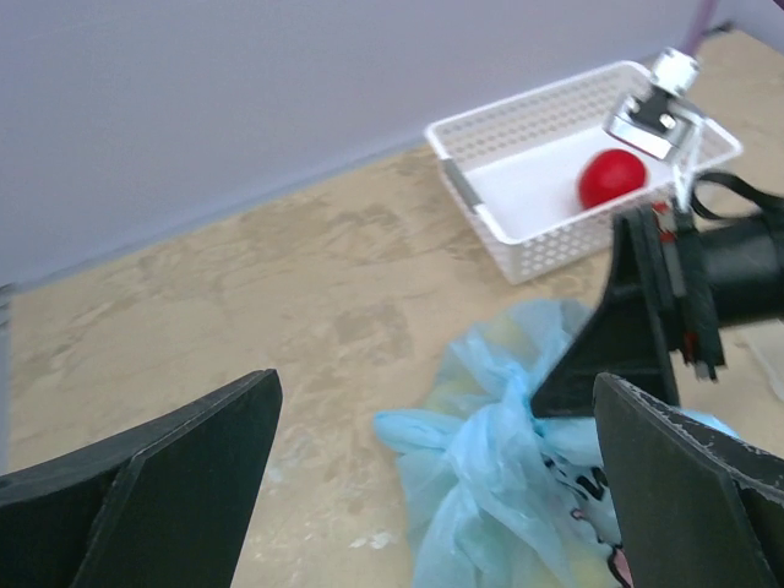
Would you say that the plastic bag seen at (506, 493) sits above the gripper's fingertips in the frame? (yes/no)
no
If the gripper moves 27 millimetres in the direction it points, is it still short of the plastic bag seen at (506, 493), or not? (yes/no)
yes
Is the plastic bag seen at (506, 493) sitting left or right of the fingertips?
right
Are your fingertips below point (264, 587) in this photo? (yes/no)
no
